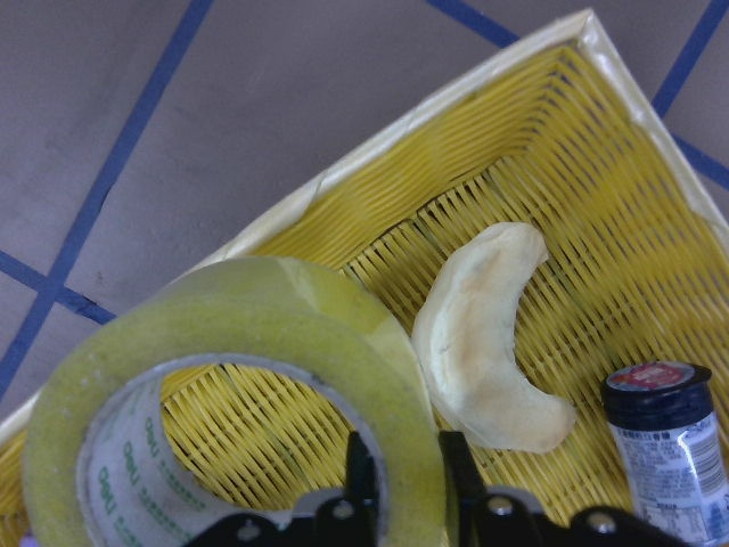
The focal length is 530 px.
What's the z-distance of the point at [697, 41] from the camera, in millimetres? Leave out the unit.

278

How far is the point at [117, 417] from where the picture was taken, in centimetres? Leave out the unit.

14

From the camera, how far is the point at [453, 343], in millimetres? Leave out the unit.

241

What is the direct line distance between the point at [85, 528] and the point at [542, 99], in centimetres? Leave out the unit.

23

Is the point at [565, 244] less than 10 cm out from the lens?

Nope.

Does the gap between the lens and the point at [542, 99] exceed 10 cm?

Yep.

